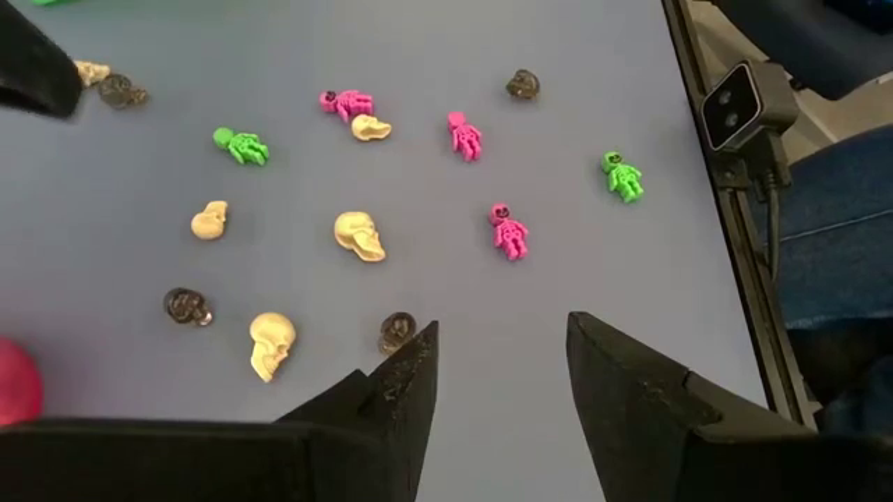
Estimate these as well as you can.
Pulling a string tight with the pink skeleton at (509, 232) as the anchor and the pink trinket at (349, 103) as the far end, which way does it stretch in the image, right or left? Left.
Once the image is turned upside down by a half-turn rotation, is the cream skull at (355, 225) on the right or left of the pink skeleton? Right.
